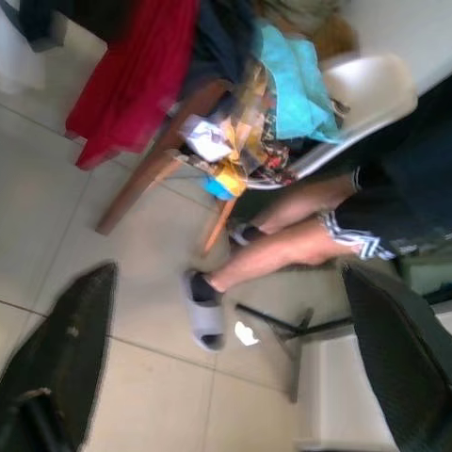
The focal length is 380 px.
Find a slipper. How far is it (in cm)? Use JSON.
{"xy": [207, 315], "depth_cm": 105.4}
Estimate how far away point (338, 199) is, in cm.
105.5
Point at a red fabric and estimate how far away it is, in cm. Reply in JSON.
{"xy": [130, 91], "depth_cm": 59.2}
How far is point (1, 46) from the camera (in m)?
0.588
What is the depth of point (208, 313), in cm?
105.7
